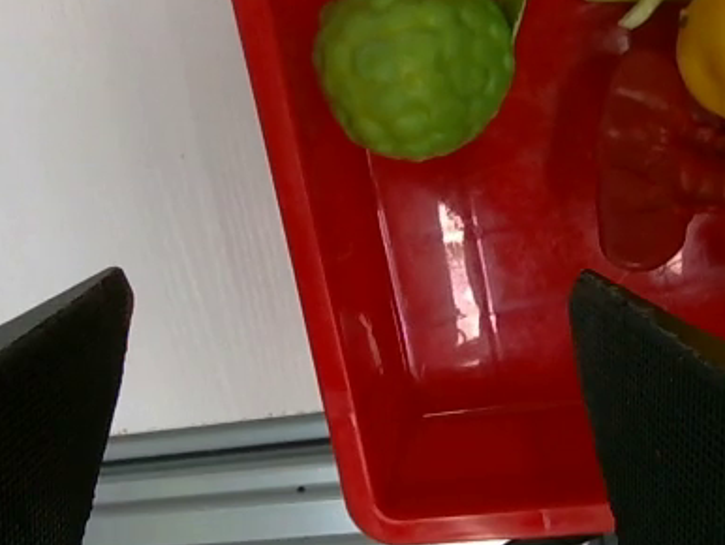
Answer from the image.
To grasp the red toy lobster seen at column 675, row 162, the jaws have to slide right.
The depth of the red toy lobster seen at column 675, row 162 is twenty-six centimetres.
